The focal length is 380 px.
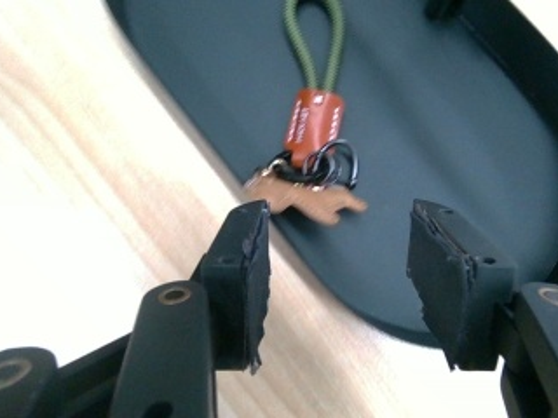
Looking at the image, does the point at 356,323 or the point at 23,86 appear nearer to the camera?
the point at 356,323

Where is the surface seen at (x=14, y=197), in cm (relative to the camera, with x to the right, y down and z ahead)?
(-13.7, -0.6, 20.6)

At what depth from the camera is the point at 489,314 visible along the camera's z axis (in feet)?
0.235

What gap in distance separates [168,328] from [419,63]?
0.637 feet

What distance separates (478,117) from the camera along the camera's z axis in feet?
0.638

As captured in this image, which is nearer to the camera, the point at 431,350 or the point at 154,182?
the point at 431,350

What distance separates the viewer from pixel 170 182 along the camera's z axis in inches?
7.95

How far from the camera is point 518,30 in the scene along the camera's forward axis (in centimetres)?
17.5

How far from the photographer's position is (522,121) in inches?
7.58

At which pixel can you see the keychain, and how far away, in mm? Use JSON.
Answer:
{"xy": [313, 131], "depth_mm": 191}

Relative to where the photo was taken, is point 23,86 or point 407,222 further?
point 23,86

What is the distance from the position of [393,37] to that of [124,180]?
164 mm

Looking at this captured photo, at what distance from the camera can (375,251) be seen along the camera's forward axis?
0.620ft

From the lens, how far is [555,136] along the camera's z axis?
0.619 ft

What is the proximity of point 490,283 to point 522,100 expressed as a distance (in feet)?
0.558

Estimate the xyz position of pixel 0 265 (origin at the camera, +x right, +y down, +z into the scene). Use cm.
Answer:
(-14.1, 2.9, 20.2)

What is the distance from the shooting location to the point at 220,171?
0.659ft

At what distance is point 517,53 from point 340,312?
0.160 meters

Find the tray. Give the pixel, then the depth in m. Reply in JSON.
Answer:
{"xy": [532, 157], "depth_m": 0.190}
